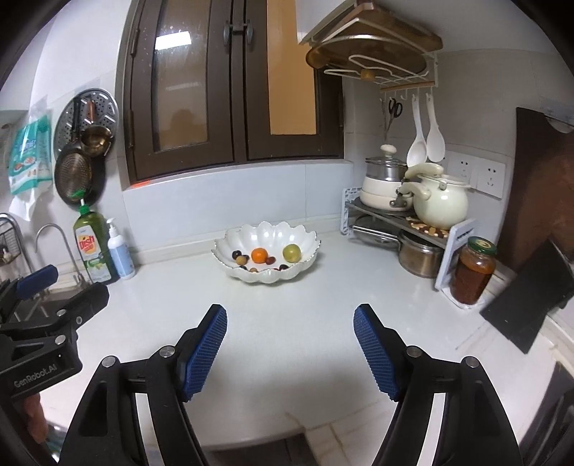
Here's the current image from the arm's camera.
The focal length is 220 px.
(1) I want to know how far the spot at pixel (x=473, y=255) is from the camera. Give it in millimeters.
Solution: Somewhere near 361 mm.
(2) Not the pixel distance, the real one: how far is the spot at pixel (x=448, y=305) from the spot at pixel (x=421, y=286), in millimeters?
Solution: approx 91 mm
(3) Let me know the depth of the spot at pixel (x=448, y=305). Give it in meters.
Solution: It's 0.404 m away.
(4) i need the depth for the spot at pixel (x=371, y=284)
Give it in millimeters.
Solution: Close to 507 mm.
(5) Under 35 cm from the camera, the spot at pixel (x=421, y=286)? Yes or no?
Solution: No.
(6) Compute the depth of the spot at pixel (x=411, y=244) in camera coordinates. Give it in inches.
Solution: About 19.7 in from the camera.
